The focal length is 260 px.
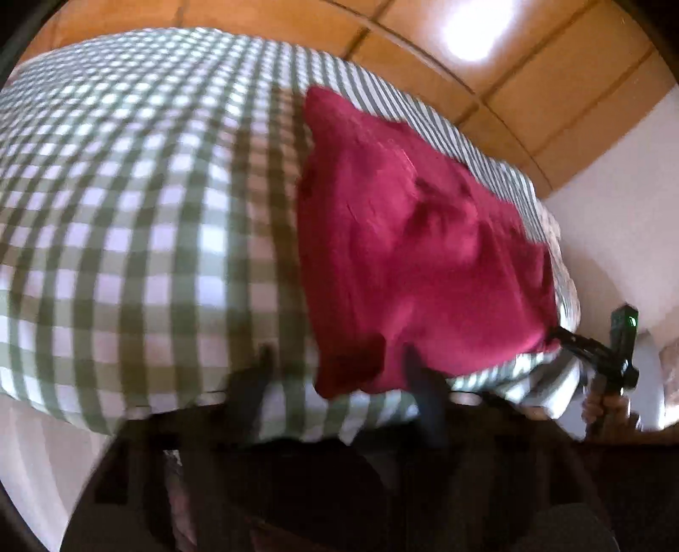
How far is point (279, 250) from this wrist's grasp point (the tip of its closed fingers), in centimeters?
7.2

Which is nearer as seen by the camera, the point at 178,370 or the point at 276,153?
the point at 178,370

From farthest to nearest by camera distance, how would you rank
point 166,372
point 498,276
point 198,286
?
point 498,276
point 198,286
point 166,372

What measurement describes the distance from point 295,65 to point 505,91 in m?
0.618

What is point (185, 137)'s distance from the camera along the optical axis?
0.530 ft

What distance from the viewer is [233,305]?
0.429 ft

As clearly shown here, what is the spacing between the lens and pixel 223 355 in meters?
0.118

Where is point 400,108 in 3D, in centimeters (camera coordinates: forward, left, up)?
(43.0, -12.4, 34.8)

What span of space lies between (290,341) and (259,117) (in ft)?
0.722

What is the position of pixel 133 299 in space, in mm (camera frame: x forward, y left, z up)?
(102, 103, -8)

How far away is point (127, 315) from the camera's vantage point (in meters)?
0.098

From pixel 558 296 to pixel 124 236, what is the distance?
816 mm

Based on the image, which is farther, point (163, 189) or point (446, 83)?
point (446, 83)

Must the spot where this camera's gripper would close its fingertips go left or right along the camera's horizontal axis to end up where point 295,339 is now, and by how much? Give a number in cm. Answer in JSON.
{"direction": "left", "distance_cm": 2.4}

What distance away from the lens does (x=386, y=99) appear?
1.360 feet

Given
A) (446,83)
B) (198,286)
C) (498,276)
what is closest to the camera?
(198,286)

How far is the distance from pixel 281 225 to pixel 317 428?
128 mm

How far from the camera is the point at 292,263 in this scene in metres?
0.161

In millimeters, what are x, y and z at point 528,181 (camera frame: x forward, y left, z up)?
(703, -680, 364)

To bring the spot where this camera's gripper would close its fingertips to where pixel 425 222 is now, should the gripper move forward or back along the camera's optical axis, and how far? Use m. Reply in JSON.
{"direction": "forward", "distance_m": 0.035}

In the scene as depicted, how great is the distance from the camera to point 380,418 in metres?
0.153

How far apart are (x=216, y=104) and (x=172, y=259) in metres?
0.185

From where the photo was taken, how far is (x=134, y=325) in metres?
0.098

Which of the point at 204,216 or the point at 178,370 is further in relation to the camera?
the point at 204,216

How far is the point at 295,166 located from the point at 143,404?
0.201 m

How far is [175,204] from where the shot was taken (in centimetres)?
13.5

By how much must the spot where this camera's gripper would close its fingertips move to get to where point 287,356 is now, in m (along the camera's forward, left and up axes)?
(0.004, 0.027, -0.004)
